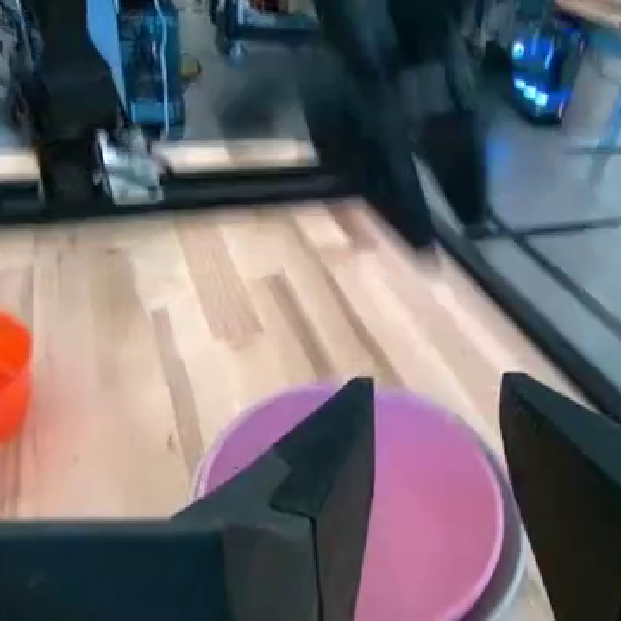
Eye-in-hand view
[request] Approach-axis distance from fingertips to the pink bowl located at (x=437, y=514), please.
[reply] Still 0.145 m.
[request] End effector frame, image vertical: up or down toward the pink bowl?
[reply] Down, toward the pink bowl.
